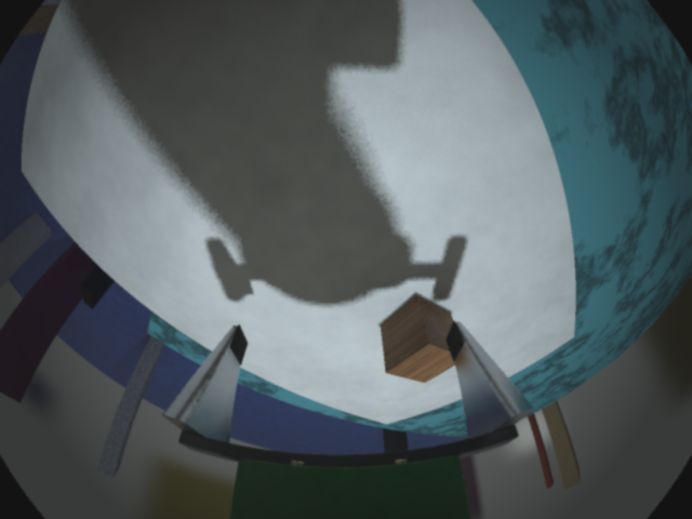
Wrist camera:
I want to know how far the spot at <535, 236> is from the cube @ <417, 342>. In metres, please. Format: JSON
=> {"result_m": 0.099}
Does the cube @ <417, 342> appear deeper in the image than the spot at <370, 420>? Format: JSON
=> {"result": false}
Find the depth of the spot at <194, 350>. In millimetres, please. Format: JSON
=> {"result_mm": 203}
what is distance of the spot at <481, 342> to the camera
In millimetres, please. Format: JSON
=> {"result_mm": 187}
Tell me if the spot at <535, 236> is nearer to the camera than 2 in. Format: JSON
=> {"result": false}
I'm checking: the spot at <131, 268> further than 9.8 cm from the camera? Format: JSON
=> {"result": true}
